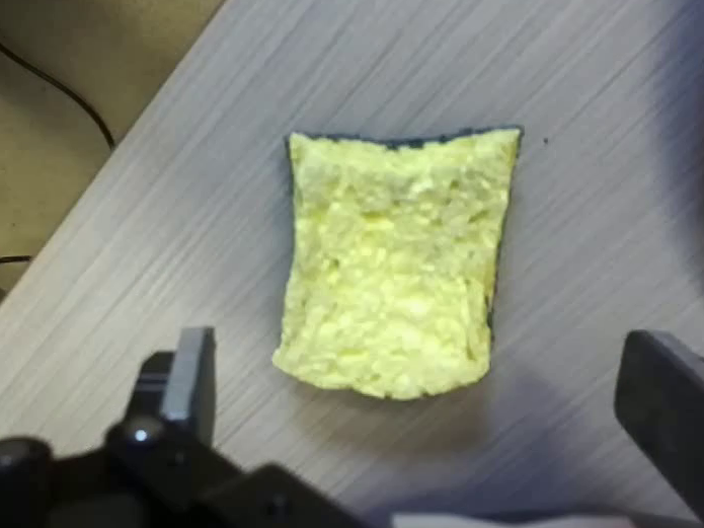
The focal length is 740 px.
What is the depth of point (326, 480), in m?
0.228
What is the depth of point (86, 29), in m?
1.123
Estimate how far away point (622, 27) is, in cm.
16.5
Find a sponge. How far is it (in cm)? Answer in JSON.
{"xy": [400, 202], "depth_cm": 16.7}
